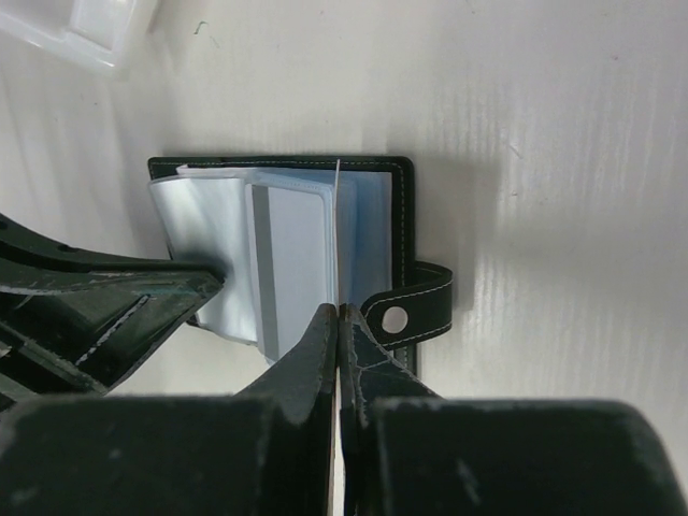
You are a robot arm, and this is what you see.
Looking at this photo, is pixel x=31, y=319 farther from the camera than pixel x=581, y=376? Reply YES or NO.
YES

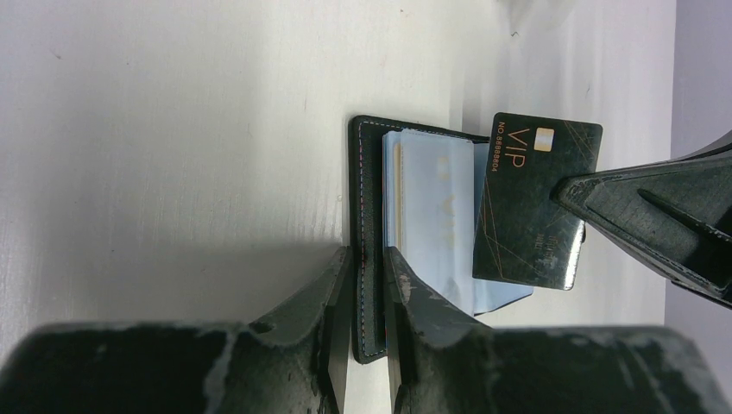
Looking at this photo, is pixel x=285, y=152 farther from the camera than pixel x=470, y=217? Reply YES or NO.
NO

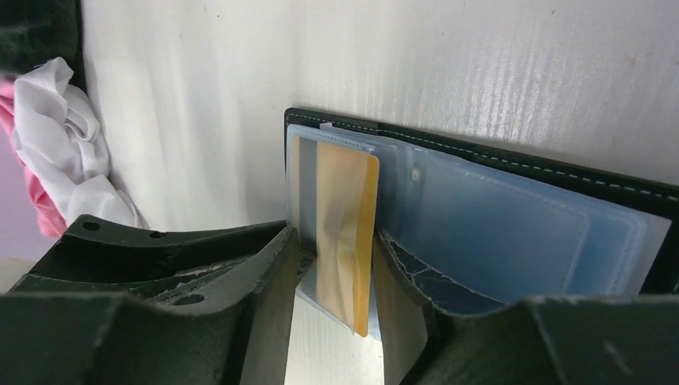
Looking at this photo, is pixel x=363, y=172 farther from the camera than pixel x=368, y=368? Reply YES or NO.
NO

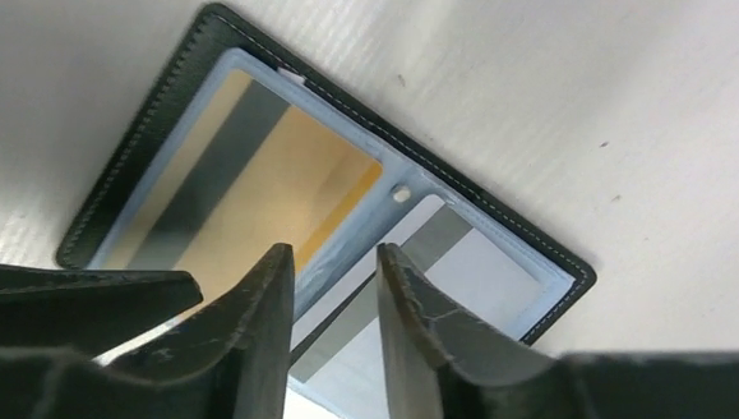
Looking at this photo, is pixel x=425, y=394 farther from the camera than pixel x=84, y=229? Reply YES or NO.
NO

